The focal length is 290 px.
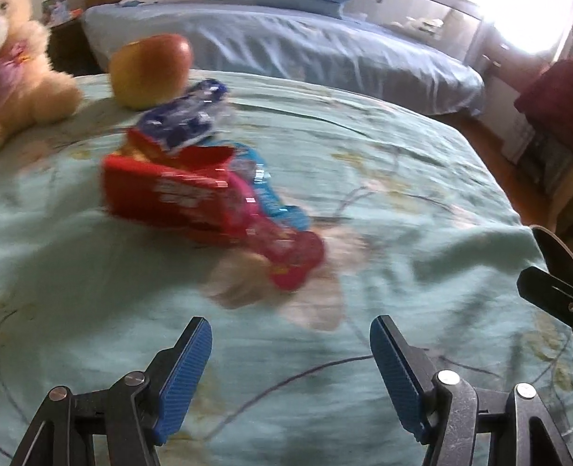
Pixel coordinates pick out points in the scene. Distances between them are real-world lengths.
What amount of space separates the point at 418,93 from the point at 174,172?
3.143 ft

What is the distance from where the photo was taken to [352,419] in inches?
4.74

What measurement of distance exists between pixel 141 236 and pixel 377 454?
0.19 metres

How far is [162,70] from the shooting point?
0.786ft

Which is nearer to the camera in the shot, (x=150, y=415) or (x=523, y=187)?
(x=150, y=415)

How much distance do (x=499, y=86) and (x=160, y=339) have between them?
9.118 feet

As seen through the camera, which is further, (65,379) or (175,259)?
(175,259)

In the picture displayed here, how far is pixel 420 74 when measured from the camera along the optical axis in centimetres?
77.0

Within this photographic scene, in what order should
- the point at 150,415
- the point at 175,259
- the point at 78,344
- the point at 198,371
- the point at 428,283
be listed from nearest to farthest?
the point at 150,415 → the point at 198,371 → the point at 78,344 → the point at 175,259 → the point at 428,283

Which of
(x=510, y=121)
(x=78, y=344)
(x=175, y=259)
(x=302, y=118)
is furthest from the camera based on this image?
(x=510, y=121)

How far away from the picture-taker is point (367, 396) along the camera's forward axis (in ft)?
0.43

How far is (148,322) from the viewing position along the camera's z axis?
0.14 metres

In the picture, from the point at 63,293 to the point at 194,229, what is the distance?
95 mm

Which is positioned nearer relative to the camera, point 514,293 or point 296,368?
point 296,368

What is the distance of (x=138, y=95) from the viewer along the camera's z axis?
0.25 metres

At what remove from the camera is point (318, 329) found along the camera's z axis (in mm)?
154

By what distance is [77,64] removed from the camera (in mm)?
1289

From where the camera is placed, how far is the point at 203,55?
1.291ft

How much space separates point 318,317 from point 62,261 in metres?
0.17

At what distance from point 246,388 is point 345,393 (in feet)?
0.17

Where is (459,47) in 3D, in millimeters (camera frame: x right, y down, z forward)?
(1080, -1191, 1297)

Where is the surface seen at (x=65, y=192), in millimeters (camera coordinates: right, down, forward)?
(-183, -36, 187)

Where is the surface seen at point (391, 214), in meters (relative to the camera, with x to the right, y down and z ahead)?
(0.087, -0.016, 0.230)
